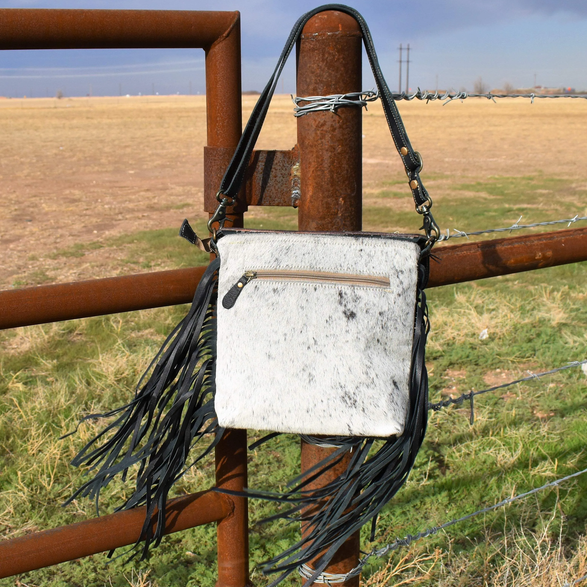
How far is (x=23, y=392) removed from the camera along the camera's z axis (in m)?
3.26

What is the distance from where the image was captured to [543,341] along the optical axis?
13.2 ft

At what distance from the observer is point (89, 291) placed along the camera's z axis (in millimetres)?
1121

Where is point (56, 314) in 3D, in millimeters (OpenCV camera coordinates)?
(-412, 36, 1118)

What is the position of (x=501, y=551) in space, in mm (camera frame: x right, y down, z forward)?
(713, 884, 2185)

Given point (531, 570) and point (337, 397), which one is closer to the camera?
point (337, 397)

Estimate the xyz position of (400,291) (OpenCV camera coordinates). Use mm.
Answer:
(187, -3, 1116)

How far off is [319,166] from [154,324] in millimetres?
3430

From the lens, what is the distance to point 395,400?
3.66 ft

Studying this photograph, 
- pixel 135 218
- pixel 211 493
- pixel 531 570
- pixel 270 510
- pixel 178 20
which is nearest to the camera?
pixel 178 20

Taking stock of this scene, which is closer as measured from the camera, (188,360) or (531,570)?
(188,360)

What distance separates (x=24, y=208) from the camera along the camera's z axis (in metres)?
9.70

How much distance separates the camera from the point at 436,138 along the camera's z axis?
2327 centimetres

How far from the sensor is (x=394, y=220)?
8.59m

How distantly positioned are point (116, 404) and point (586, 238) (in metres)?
2.40

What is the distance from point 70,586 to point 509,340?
9.57ft

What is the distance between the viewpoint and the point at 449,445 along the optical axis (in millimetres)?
2858

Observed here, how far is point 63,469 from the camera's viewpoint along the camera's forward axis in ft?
8.60

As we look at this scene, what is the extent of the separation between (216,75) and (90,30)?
218mm

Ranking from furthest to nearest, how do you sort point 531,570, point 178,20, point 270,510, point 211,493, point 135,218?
point 135,218
point 270,510
point 531,570
point 211,493
point 178,20

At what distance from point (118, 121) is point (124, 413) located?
122 feet

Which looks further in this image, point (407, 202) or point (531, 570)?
point (407, 202)

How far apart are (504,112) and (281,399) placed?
4261cm
